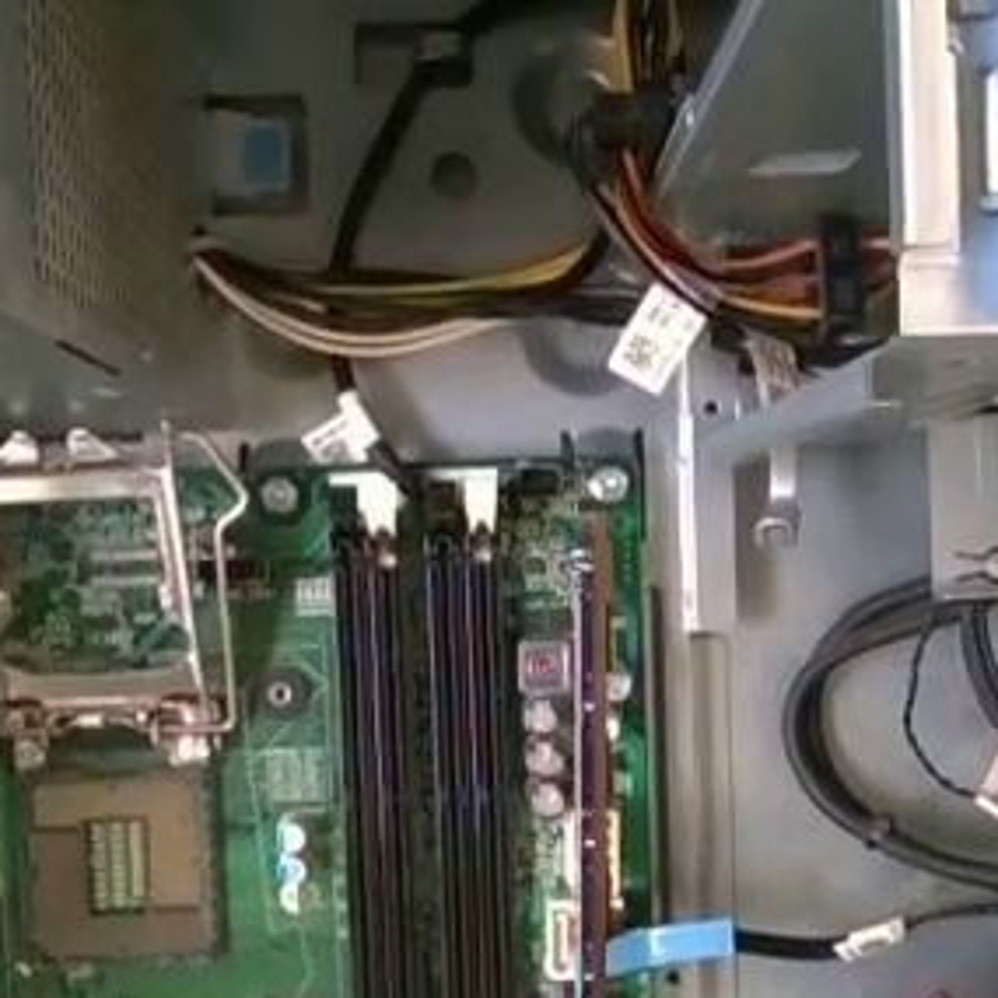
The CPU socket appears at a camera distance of thirty centimetres.
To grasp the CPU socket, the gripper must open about four centimetres.
